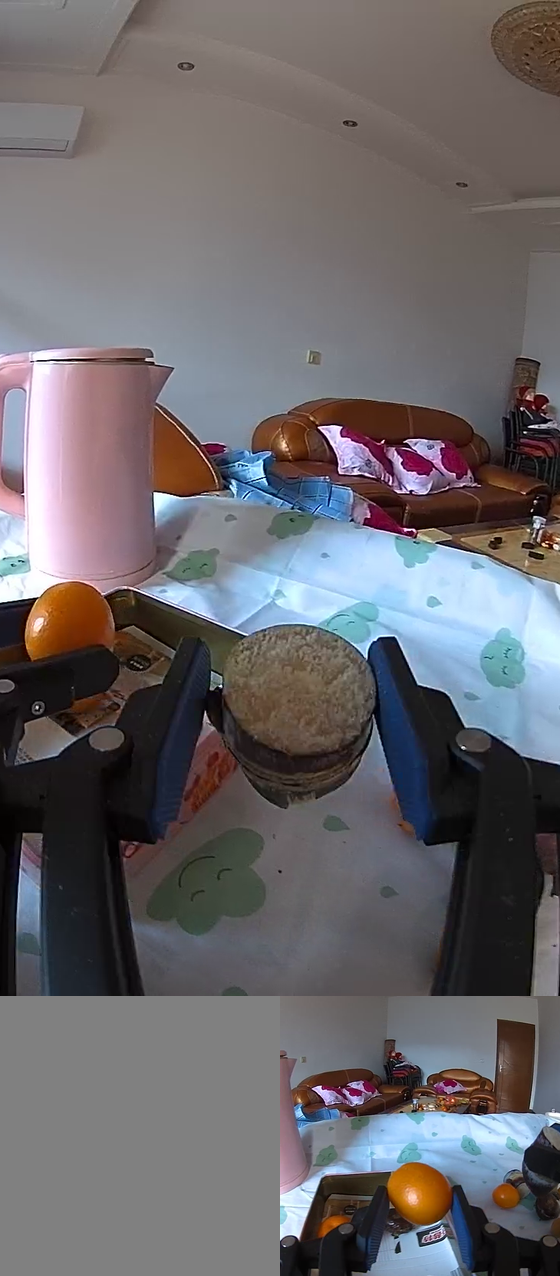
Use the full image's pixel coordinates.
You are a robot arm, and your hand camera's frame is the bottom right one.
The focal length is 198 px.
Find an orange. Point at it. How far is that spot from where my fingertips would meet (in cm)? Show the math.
Where the fingertips would meet: pixel (418, 1192), depth ≈ 13.1 cm
Orange: pixel (420, 1193), depth ≈ 10.2 cm
Forward = object depth - fingertip depth = 10.2 - 13.1 = -2.9 cm
Right of the fingertips ≈ 0.0 cm
Down from the fingertips ≈ -0.7 cm
Distance = √(forward² + right² + down²) = √((-2.9)² + 0.0² + (-0.7)²) = 3.0 cm
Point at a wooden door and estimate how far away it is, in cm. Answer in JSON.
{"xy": [515, 1066], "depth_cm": 368.5}
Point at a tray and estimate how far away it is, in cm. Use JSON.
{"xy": [347, 1178], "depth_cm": 26.0}
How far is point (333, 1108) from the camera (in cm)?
198.4
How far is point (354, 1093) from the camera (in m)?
2.57
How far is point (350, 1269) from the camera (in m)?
0.06
